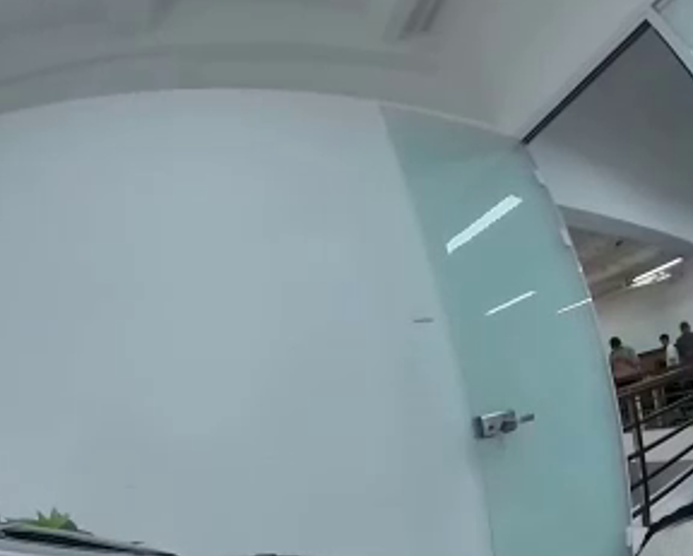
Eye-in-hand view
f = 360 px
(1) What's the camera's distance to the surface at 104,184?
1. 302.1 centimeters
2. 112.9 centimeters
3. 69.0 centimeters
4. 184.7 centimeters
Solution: 2. 112.9 centimeters
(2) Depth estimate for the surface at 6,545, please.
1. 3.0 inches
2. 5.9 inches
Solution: 1. 3.0 inches
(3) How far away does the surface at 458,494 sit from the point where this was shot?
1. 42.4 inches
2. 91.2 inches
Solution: 1. 42.4 inches
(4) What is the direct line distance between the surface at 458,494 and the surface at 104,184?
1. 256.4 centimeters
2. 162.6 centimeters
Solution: 2. 162.6 centimeters
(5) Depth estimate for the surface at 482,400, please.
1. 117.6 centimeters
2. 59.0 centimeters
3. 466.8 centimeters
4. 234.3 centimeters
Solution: 1. 117.6 centimeters
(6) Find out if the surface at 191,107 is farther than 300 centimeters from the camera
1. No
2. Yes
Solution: 1. No
